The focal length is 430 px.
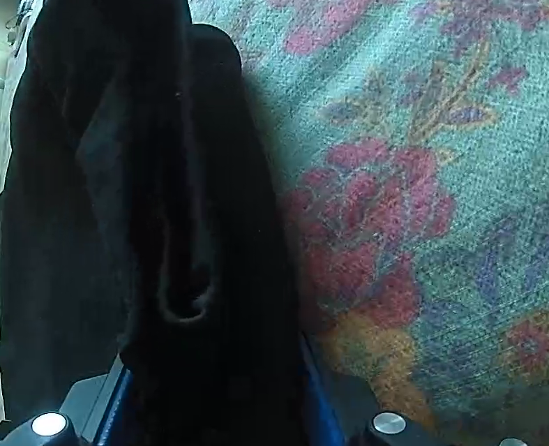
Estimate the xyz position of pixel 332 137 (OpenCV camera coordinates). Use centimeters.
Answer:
(1.6, -2.3, 11.4)

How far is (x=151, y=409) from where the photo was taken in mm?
100

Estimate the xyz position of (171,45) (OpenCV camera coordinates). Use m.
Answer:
(-0.030, -0.055, 0.120)

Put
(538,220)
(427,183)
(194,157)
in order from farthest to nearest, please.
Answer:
1. (194,157)
2. (427,183)
3. (538,220)

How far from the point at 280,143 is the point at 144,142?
42 mm

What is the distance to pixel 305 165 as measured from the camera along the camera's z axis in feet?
0.397

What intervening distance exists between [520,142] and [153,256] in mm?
88

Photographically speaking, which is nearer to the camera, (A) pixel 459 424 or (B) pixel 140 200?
(A) pixel 459 424

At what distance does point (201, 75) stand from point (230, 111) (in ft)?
0.051

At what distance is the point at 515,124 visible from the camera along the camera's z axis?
7.5 centimetres

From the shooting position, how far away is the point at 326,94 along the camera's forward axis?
0.385 ft

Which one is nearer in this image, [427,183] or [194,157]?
[427,183]

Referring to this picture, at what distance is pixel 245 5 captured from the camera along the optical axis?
0.155 m

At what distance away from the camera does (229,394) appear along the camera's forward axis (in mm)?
103

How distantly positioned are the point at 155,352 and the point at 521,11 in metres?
0.116

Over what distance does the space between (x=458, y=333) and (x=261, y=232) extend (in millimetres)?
58

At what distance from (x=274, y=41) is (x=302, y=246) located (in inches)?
2.82

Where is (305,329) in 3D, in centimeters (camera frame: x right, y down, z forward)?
(0.9, 2.9, 11.5)

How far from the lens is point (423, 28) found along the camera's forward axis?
0.093 meters

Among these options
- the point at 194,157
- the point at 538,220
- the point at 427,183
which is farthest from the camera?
the point at 194,157

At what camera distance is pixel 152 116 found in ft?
0.372

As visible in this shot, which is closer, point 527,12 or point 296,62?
point 527,12

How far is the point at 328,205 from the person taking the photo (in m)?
0.113
